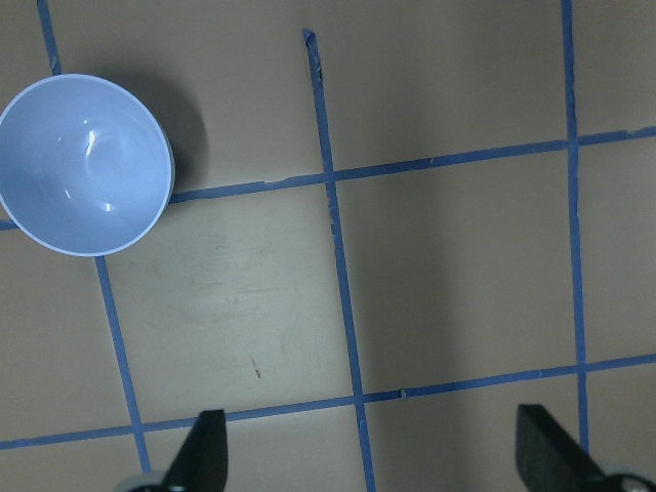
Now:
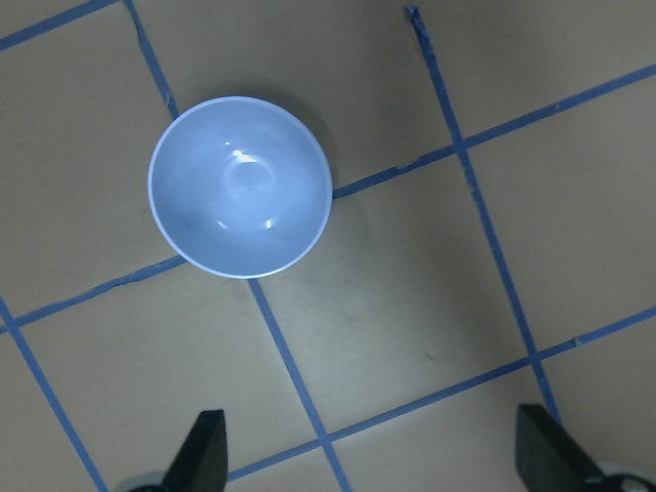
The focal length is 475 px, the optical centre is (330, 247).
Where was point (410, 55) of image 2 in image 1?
[297, 80]
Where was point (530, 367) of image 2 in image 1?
[352, 407]
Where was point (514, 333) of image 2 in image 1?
[344, 371]
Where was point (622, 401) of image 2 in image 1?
[437, 462]
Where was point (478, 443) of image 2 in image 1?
[288, 468]
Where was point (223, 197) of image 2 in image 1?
[83, 169]
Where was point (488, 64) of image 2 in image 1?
[371, 107]
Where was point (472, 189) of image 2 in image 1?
[331, 222]
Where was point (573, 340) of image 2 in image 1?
[399, 391]
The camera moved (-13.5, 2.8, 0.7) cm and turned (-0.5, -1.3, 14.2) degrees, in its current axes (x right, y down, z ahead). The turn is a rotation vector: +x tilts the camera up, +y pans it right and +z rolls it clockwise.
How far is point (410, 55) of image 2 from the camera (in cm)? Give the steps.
Same point in image 1: (297, 80)
Lens distortion: small
Corrected for the turn = (297, 80) rotated by (0.5, 1.3, -14.2) degrees = (267, 88)
Disparity in x = 267 - 410 = -143 px
Pixels from centre = 267 - 330 = -63 px
Depth = (focal length * move right - pixels from centre * move ahead) / disparity = (475 * (-13.5) - (-63) * 0.7) / (-143) = (-6412.5 - (-44.1)) / (-143) = -6368.4 / (-143) = 44.5 cm
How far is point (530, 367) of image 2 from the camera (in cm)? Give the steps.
Same point in image 1: (352, 407)
Lens distortion: small
Corrected for the turn = (352, 407) rotated by (0.5, 1.3, -14.2) degrees = (401, 391)
Disparity in x = 401 - 530 = -129 px
Pixels from centre = 401 - 330 = 71 px
Depth = (focal length * move right - pixels from centre * move ahead) / disparity = (475 * (-13.5) - 71 * 0.7) / (-129) = (-6412.5 - 49.7) / (-129) = -6462.2 / (-129) = 50.1 cm
